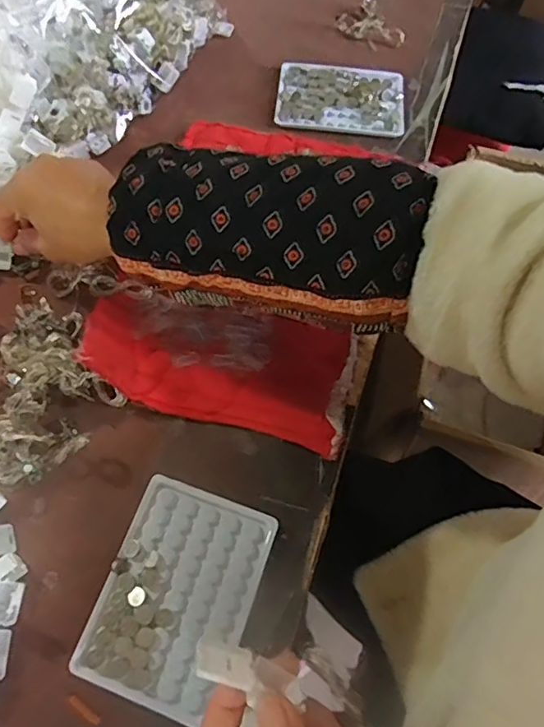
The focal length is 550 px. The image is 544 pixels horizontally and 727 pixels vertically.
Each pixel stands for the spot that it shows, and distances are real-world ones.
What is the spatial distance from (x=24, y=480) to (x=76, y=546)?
0.201 ft

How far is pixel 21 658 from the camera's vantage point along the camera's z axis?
0.341m

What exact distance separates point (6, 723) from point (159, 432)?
19.8 centimetres

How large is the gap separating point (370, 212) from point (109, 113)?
33.3 centimetres

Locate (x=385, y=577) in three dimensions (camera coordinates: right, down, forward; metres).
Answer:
(0.097, 0.183, 0.482)

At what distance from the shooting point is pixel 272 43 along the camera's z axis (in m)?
0.617

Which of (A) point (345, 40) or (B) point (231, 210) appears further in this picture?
(A) point (345, 40)

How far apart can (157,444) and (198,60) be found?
0.432m

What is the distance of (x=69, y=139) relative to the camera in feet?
1.645

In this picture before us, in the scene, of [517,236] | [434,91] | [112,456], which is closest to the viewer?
[517,236]

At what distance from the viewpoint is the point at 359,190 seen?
0.306m

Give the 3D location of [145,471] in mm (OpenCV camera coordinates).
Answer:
(-93, 79, 402)

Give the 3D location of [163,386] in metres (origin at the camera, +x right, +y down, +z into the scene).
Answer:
(-0.083, 0.017, 0.415)

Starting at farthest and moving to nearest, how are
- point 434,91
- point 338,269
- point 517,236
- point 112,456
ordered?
point 434,91, point 112,456, point 338,269, point 517,236

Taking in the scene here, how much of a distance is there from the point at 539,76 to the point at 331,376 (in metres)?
0.773

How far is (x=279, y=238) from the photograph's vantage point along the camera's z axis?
319 mm

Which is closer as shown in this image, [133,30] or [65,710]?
[65,710]

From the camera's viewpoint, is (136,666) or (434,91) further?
(434,91)

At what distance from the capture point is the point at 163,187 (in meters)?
0.336

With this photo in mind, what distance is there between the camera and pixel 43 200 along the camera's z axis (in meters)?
0.365

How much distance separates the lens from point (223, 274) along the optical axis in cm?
33.8

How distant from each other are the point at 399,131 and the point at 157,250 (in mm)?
335

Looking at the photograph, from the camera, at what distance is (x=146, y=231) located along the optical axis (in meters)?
0.339
